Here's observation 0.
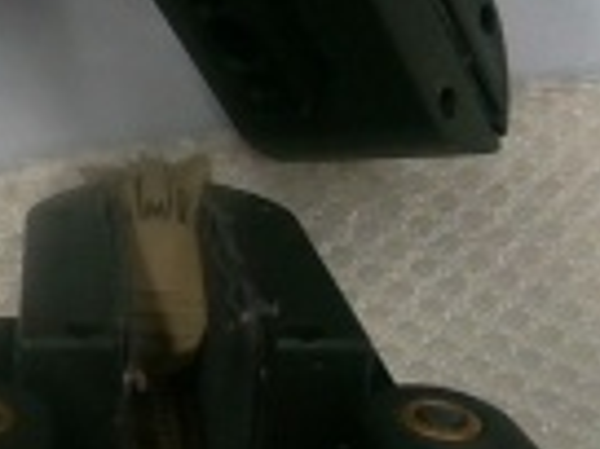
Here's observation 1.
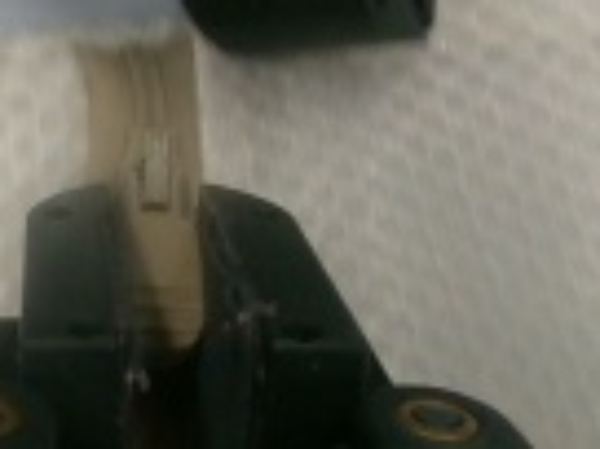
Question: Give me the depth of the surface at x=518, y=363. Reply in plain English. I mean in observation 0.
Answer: Around 12.3 centimetres.

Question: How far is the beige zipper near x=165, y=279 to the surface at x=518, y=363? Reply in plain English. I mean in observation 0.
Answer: My estimate is 5.0 centimetres.

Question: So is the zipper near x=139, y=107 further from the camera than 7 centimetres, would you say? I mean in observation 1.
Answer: Yes

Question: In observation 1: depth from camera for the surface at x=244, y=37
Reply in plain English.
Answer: Looks like 11.0 centimetres.

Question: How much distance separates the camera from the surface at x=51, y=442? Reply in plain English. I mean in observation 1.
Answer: Its depth is about 6.4 centimetres.

